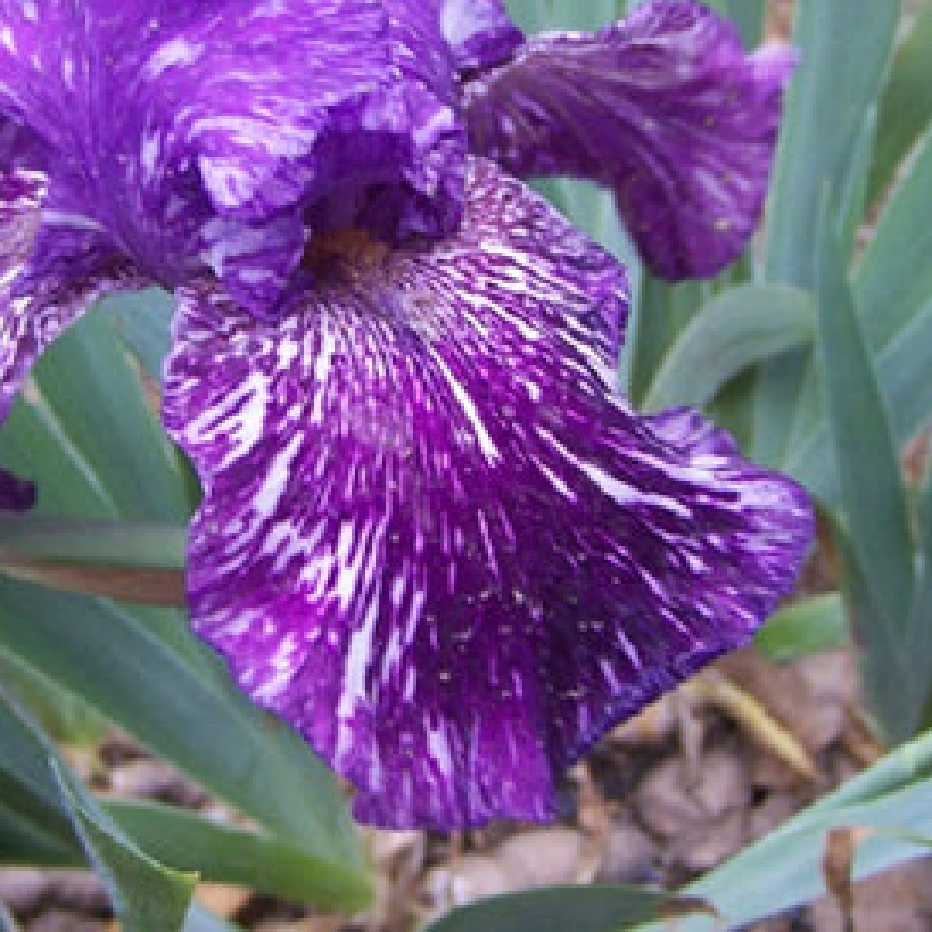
To grasp the purple and white speckled petal located at (x=459, y=510), what opening width is needed?
Answer:
Probably around 0.071 metres.
What's the range from the camera to the purple iris flower located at (x=336, y=261)?
Answer:
The depth is 0.353 metres.
How far away from the viewer does the purple and white speckled petal located at (x=459, y=510) sit?
Answer:
Looks like 0.328 metres.
